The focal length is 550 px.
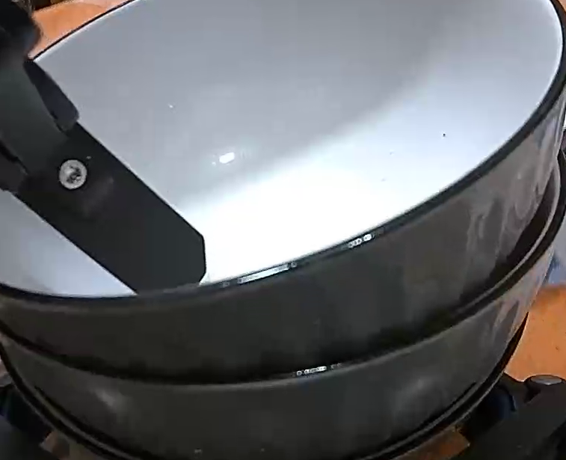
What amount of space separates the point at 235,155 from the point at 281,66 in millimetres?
28

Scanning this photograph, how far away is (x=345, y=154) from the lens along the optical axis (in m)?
0.15

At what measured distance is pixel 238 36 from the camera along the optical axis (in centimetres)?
15.3

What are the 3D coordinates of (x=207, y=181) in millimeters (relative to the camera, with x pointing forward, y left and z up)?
(156, 21, 14)

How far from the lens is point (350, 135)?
15.0 centimetres

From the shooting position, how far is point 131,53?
0.497 ft

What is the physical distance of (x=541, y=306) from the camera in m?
0.20

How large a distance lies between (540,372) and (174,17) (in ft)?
0.56

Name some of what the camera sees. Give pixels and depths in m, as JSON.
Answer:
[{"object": "top bowl", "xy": [299, 120], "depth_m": 0.153}]

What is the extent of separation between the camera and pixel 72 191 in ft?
0.30

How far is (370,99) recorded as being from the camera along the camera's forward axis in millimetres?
145

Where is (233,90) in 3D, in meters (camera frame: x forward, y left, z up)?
(0.155, 0.014, 0.039)

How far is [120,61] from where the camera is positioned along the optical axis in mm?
150
